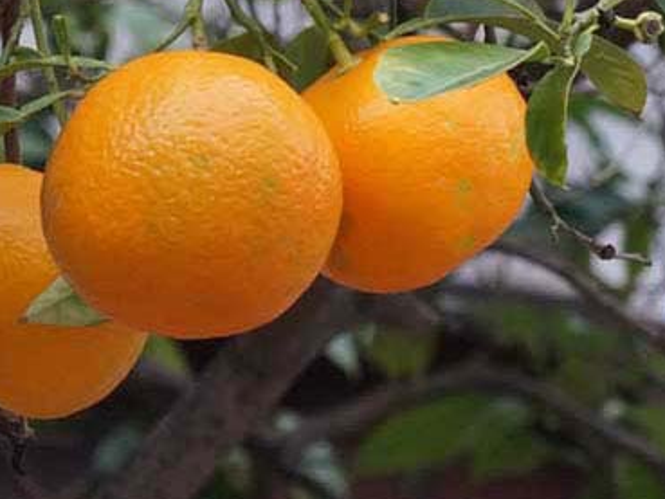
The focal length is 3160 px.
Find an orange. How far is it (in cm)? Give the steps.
Position in the image: (193, 195)
Edges: (42, 209), (337, 181)
Apparent size = √((337 - 42)² + (209 - 181)²) = 296 px
True size ≈ 7.5 cm
Depth = focal length × true size / apparent size = 3160 × 7.5 / 296 = 80.1 cm
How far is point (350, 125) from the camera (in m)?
0.84
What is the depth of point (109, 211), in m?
0.80
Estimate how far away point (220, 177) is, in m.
0.80
